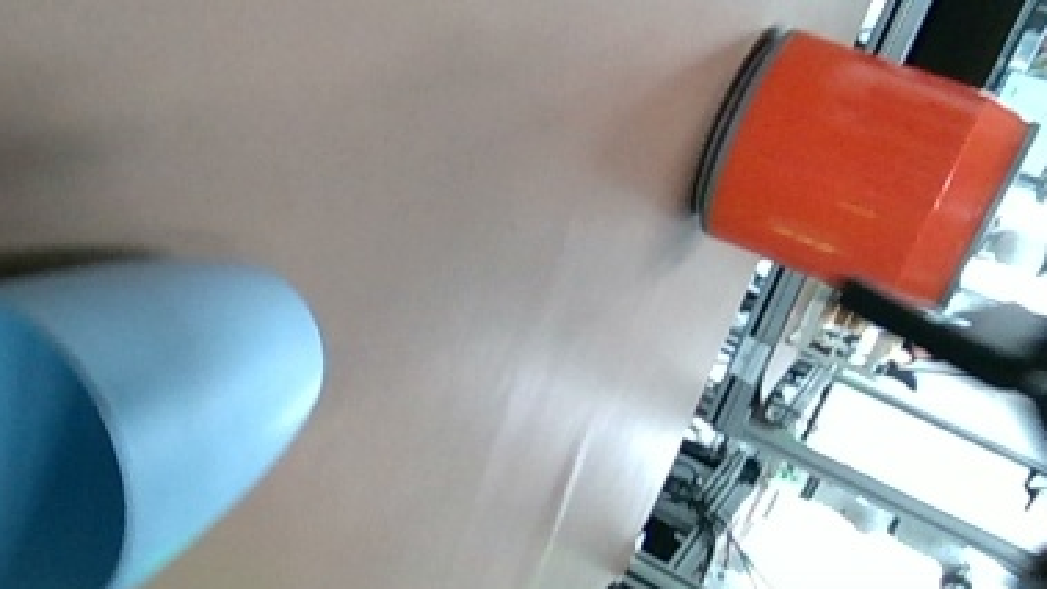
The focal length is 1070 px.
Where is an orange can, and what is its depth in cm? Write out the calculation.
Pixel: (852, 164)
Edge pixels: (717, 123), (990, 214)
Apparent span = sqrt((990 - 717)^2 + (214 - 123)^2) = 288 px
Actual span ≈ 20.3 cm
Depth = focal length * actual span / apparent span = 1070 * 20.3 / 288 = 75.4 cm
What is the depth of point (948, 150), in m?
0.767
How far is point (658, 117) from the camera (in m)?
0.702
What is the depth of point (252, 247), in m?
0.358
